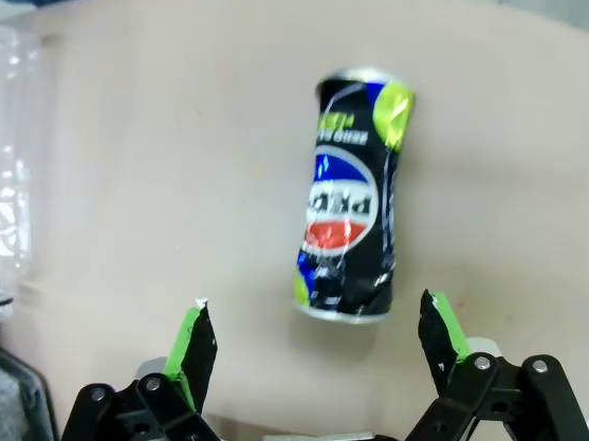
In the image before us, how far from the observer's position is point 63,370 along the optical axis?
0.277 meters

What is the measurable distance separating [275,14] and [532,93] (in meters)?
0.166

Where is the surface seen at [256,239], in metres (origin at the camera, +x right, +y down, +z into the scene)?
(-0.023, 0.011, 0.231)

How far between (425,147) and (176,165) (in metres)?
0.155

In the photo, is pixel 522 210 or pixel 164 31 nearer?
pixel 522 210

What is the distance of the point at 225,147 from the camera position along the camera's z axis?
23.3 centimetres

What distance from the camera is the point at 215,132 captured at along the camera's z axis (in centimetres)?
23.4

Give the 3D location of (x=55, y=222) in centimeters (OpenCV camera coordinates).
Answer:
(-19.3, 0.2, 26.9)

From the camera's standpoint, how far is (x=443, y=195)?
0.205 m

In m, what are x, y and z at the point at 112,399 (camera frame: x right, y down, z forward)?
(-0.055, 0.054, 0.098)

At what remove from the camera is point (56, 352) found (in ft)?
0.911

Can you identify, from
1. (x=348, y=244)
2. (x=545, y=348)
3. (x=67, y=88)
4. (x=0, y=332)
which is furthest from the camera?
(x=0, y=332)

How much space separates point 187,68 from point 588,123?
26.0cm

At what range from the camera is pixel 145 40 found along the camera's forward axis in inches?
9.59

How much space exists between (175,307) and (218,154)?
0.344 ft

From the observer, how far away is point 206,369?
13.6 cm

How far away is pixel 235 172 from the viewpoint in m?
0.232

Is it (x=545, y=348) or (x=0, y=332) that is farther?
(x=0, y=332)

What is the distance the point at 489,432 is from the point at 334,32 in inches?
10.77

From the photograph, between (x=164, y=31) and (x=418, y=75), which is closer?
(x=418, y=75)

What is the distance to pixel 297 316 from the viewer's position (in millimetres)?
227

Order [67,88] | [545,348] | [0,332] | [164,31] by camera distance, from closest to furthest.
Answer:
[545,348]
[164,31]
[67,88]
[0,332]

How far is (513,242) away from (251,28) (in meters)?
0.208
